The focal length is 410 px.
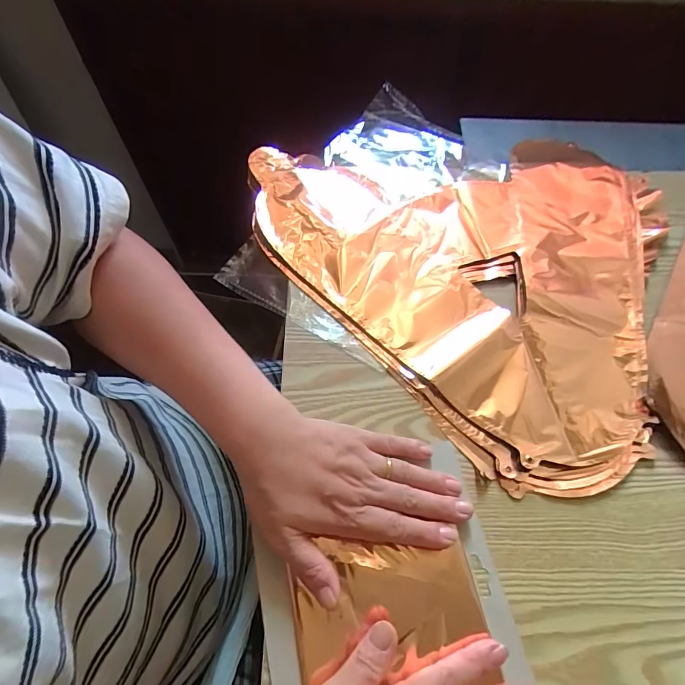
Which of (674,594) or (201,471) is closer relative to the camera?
(674,594)

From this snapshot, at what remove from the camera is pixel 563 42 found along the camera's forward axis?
795 millimetres

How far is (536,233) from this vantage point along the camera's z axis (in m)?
0.434

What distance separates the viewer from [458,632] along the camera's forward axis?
0.277 metres

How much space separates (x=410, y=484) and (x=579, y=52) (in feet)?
3.061

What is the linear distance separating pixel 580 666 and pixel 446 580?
0.098m

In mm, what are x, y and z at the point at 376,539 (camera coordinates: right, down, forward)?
(23, 138, 285)

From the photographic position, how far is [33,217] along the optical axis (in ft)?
0.789

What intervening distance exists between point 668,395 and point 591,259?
5.68 inches

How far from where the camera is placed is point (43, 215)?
0.808ft

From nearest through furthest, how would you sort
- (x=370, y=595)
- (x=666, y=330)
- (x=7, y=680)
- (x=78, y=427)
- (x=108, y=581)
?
1. (x=7, y=680)
2. (x=78, y=427)
3. (x=108, y=581)
4. (x=370, y=595)
5. (x=666, y=330)

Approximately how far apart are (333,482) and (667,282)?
0.394 m

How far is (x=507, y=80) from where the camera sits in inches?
33.73

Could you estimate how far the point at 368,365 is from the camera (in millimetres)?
363

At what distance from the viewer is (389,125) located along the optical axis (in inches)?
19.76

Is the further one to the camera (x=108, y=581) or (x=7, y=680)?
(x=108, y=581)

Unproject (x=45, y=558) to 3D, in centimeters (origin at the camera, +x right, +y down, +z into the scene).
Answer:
(-15.5, 11.3, 21.1)

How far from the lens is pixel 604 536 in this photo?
308mm

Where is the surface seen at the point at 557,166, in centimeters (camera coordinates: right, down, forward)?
(25.0, -20.4, 49.1)

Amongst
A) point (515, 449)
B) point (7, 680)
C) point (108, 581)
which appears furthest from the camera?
point (515, 449)

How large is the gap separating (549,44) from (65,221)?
915mm

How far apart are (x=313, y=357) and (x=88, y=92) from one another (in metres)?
0.902
